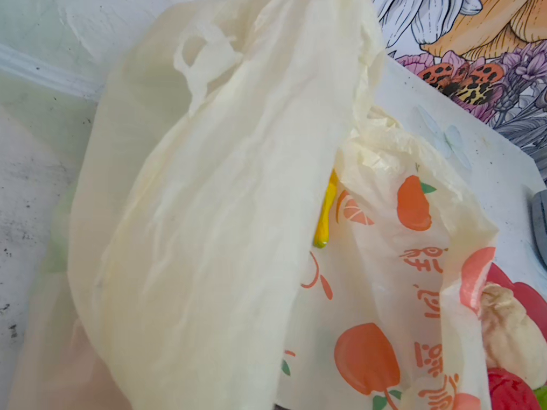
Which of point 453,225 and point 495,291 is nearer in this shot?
point 453,225

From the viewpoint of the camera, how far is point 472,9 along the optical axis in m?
0.57

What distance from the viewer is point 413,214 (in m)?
0.28

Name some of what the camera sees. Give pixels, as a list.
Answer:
- clear shallow dish (49,11)

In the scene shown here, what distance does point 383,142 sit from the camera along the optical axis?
28.9 cm

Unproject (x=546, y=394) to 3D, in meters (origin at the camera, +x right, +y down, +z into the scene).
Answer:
(0.211, 0.141, 0.314)

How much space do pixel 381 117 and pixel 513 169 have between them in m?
0.55

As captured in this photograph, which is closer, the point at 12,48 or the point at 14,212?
the point at 14,212

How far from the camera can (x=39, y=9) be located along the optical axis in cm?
23.8

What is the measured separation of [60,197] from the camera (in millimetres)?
191

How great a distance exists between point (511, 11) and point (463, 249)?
0.47m

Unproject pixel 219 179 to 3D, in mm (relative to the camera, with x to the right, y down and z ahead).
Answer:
(-13, -6, 85)

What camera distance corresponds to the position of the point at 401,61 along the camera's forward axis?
24.70 inches

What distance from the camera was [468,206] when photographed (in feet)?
0.90

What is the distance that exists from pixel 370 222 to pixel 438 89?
0.49 metres

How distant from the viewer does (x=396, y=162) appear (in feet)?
0.96

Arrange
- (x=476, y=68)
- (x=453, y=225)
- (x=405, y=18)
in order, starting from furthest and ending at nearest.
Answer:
(x=476, y=68)
(x=405, y=18)
(x=453, y=225)

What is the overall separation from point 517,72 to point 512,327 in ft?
1.68
